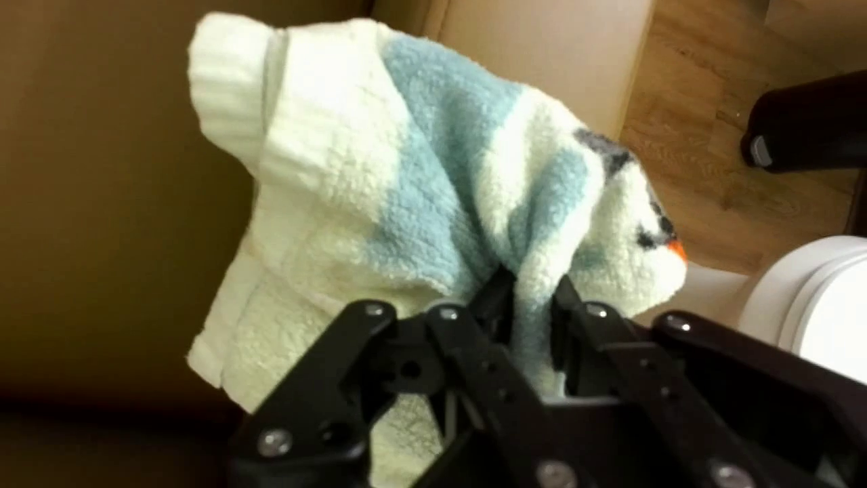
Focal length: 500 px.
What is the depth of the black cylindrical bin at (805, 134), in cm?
109.4
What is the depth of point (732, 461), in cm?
7.6
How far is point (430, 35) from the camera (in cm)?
18.9
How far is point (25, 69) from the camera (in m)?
0.32
